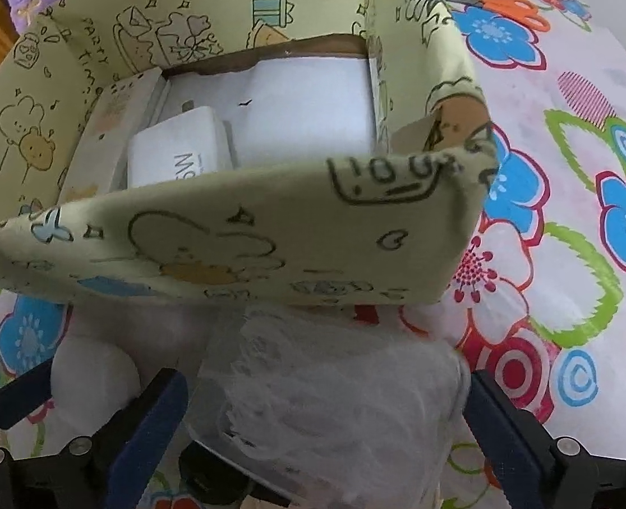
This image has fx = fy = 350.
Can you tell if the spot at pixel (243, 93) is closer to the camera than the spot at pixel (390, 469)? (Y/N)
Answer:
N
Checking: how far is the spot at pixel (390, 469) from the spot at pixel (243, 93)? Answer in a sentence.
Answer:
The spot at pixel (390, 469) and the spot at pixel (243, 93) sit about 194 mm from each other.
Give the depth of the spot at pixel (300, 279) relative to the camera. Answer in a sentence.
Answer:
Along the camera's viewing axis, the spot at pixel (300, 279) is 87 mm out.
